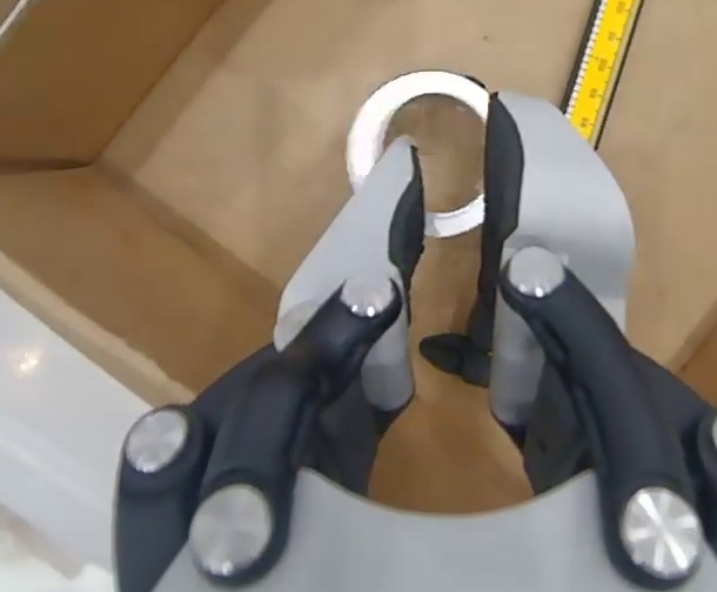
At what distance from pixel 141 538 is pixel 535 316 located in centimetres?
5.5

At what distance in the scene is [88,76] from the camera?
15.5 centimetres

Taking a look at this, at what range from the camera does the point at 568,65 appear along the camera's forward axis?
6.69 inches

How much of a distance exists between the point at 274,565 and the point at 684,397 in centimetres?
5.5

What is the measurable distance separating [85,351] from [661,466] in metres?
0.114

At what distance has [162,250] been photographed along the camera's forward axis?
180 millimetres

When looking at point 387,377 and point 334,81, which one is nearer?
point 387,377

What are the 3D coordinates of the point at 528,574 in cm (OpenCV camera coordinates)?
(1.7, 2.8, 6.2)

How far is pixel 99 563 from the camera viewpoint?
0.753 ft

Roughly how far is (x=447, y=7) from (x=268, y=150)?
7.6 cm

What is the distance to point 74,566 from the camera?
23.1 cm

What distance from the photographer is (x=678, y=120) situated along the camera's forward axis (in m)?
0.171

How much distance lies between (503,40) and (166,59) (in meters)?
0.109

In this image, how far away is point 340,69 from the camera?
17.7 centimetres

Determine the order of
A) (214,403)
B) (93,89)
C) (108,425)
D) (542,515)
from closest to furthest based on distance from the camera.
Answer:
(542,515) → (214,403) → (93,89) → (108,425)

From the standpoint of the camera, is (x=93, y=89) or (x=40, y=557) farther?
(x=40, y=557)

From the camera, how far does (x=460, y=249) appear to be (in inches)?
7.48

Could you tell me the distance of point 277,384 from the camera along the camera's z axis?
81mm

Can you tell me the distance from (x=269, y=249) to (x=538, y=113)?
0.370 feet

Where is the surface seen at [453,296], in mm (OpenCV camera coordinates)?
(32, 1, 194)

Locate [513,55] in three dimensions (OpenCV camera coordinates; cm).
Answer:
(5.0, -7.8, 17.1)

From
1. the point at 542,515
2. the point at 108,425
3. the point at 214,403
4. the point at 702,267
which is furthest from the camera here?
the point at 108,425

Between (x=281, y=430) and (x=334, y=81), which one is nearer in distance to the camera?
(x=281, y=430)
